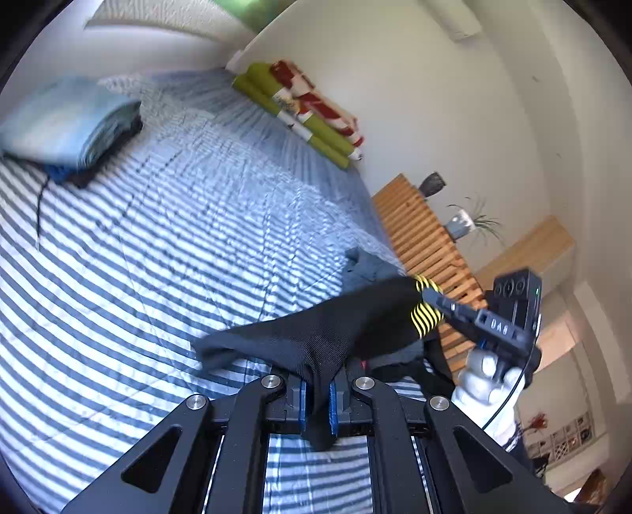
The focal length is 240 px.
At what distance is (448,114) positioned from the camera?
4.307ft

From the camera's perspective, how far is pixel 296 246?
527 millimetres

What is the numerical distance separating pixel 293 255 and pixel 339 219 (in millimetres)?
337

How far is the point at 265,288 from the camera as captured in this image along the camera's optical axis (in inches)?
15.71

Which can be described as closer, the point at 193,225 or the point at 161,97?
the point at 193,225

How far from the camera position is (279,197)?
60.2 centimetres

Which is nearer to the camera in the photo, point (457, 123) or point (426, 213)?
point (426, 213)

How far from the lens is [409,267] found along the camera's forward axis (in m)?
1.046

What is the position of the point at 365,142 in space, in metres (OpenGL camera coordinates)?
(0.339, 0.872, -1.490)

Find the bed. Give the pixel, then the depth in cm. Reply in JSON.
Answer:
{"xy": [158, 257], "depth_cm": 28.4}

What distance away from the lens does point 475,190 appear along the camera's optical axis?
5.515 ft

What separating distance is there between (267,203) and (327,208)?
0.894 ft

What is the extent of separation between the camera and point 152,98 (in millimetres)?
442

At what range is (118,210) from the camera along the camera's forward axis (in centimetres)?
26.1

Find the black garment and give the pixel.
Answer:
(316, 332)

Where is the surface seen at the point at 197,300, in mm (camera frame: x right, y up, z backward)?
(-158, -42, -297)

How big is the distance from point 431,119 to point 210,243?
1.745 meters

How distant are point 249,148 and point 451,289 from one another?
0.887 m

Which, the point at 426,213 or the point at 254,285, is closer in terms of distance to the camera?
the point at 254,285
